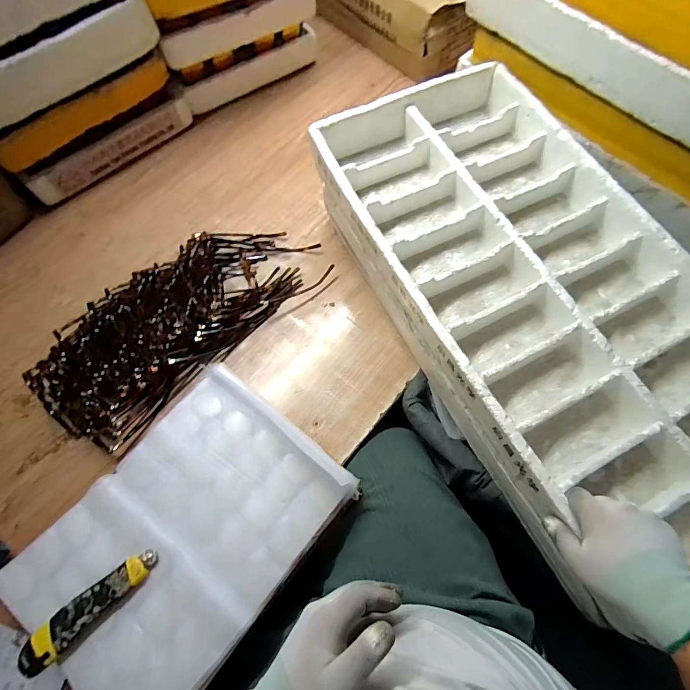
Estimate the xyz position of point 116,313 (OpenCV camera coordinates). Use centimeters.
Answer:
(-35.3, -4.4, 64.6)

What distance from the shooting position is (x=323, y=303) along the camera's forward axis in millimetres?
713

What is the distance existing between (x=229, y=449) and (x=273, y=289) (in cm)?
30.5

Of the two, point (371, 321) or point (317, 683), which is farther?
point (371, 321)

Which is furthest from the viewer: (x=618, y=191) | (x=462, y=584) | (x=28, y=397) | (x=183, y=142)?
(x=183, y=142)

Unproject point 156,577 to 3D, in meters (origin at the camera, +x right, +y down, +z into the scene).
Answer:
(-0.231, 0.292, 0.468)

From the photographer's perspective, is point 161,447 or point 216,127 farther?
point 216,127

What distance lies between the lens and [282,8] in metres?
0.947

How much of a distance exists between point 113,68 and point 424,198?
0.606 meters

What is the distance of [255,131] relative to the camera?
3.144ft

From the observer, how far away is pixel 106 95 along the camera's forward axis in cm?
81.6

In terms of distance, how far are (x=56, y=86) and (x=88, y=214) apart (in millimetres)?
208

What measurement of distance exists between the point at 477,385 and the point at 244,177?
0.709m

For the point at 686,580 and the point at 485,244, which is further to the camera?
the point at 485,244

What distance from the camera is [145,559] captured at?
0.472m

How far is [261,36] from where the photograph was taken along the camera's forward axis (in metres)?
0.964

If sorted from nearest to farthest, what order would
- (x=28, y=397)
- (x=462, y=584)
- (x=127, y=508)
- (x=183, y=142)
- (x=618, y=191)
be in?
(x=462, y=584) → (x=127, y=508) → (x=618, y=191) → (x=28, y=397) → (x=183, y=142)

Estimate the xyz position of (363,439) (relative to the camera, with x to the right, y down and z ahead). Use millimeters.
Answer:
(33, 154, 592)

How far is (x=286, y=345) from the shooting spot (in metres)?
0.681

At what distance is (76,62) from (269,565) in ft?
2.792

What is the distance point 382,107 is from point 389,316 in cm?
35.0

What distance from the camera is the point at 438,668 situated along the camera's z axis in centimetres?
30.0

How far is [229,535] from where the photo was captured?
0.480 m
